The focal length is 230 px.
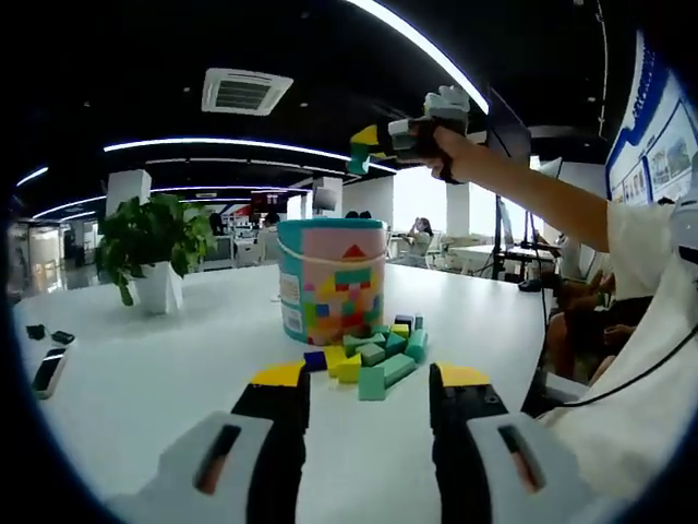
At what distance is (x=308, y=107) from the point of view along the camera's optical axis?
2.884 m

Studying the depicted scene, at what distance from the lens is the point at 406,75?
2.131 meters

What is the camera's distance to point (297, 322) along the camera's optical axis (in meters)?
0.362

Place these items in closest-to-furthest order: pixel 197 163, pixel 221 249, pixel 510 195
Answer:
pixel 510 195
pixel 221 249
pixel 197 163

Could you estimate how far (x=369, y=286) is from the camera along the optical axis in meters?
0.364

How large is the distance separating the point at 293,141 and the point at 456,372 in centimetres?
502.2

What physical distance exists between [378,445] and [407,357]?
0.472 feet

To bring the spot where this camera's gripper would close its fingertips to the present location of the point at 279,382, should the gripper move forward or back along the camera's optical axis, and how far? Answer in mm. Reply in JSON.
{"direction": "back", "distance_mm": 37}

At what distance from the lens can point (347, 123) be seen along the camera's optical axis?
11.791 ft

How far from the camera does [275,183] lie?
629.7 centimetres

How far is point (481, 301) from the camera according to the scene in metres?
0.572

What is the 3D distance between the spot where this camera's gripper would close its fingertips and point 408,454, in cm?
12.7

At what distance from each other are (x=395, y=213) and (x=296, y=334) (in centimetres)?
580.7

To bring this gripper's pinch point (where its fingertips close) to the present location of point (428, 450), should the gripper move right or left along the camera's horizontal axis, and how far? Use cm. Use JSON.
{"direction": "right", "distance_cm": 6.0}

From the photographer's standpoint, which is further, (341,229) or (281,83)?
(281,83)

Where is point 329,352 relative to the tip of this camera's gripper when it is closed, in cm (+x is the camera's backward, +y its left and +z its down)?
(-19.4, 4.9, 7.7)

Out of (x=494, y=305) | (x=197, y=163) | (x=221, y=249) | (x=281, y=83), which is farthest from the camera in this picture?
(x=197, y=163)

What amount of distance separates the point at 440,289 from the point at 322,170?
611.1cm

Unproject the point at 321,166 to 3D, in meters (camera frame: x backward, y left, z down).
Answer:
(-5.712, 1.171, -2.646)

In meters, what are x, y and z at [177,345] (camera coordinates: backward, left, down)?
(-0.286, 0.331, 0.142)

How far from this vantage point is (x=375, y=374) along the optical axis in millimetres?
250

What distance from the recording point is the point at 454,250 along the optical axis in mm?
2355

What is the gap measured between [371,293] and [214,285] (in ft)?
2.141

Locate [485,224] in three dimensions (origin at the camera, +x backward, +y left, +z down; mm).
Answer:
(-4407, -2598, -875)

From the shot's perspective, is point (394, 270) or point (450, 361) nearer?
point (450, 361)

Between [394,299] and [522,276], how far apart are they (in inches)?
59.74
